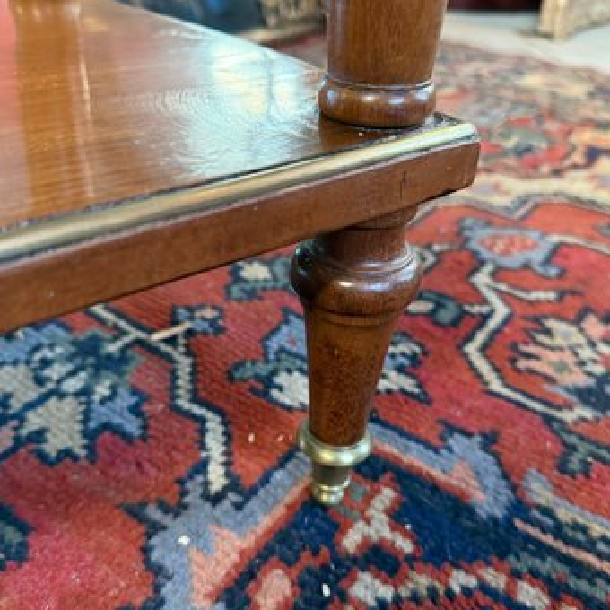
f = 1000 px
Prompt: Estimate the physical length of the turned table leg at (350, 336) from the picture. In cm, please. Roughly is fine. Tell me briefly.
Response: Taking its longest dimension, the turned table leg at (350, 336) measures about 11 cm.

